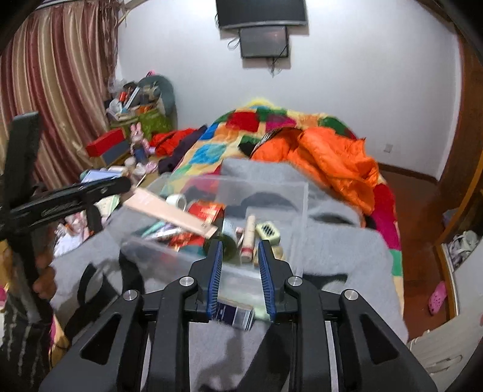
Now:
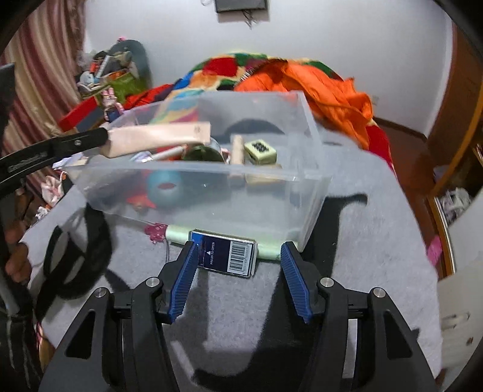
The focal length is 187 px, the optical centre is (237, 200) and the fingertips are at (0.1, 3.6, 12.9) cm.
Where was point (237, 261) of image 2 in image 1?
[239, 320]
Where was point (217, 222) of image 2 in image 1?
[229, 292]
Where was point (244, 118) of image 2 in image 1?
[259, 191]
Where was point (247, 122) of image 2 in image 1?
[262, 195]
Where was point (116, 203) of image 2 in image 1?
[148, 259]
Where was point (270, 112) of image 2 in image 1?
[282, 189]
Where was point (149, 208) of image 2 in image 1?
[177, 271]
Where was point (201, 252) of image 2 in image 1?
[216, 310]
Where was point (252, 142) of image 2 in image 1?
[262, 225]
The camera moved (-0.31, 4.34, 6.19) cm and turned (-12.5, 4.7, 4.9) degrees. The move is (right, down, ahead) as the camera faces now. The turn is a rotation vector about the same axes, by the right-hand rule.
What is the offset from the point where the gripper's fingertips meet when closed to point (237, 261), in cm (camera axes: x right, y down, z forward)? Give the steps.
In image 1: (239, 320)
Lens distortion: too large to triangulate
Depth ≈ 12.7 cm
Right of the camera ≈ 0.0 cm
Down from the camera ≈ 4.3 cm
From the fingertips = (right, down, depth) − fingertips = (0.0, 4.3, 12.7) − (0.1, 3.6, 12.9) = (-0.1, 0.7, -0.2) cm
Would closing now pinch that exact spot? yes
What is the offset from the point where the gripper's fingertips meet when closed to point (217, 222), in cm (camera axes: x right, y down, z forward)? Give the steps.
In image 1: (229, 292)
Lens distortion: too large to triangulate
Depth ≈ 13.2 cm
Right of the camera = (x − centre x) × depth / focal length = (217 − 237) × 13.2 / 187 = -1.4 cm
Down from the camera = (y − centre y) × depth / focal length = (222 − 200) × 13.2 / 187 = 1.6 cm
From the fingertips = (right, down, depth) − fingertips = (-1.4, 1.6, 13.2) − (0.1, 3.6, 12.9) = (-1.5, -2.0, 0.3) cm
Would closing now pinch that exact spot? no
